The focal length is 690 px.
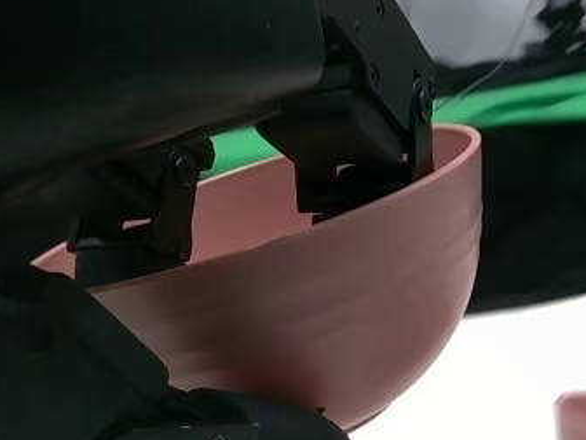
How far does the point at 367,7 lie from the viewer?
0.128 metres

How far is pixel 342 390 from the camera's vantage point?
13.9 cm

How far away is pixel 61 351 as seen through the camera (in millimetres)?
91

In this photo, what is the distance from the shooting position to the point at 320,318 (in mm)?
130

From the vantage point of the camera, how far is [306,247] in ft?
0.410

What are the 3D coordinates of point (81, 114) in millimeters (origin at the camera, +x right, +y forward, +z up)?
(-20, 68, 10)

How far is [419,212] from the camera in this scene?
0.137m

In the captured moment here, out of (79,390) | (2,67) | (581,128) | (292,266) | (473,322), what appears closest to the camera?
(2,67)

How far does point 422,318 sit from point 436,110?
32.26 inches

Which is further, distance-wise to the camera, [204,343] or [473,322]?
[473,322]

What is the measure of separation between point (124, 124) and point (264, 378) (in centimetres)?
7.3

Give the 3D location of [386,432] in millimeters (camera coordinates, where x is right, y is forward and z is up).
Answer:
(49, 356, -112)

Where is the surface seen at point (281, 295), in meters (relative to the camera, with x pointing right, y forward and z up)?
(-0.002, 0.126, -0.014)

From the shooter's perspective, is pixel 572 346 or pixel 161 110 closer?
pixel 161 110

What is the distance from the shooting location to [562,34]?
1309 mm

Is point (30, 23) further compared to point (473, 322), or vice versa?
point (473, 322)

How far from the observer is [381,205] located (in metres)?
0.130

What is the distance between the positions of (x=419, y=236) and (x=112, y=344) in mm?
67

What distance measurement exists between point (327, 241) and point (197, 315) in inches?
1.06

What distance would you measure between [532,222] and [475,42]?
121.1cm

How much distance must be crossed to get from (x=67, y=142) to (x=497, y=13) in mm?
2017

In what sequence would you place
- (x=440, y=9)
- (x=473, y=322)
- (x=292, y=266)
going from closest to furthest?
(x=292, y=266) < (x=473, y=322) < (x=440, y=9)

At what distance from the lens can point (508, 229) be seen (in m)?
0.867
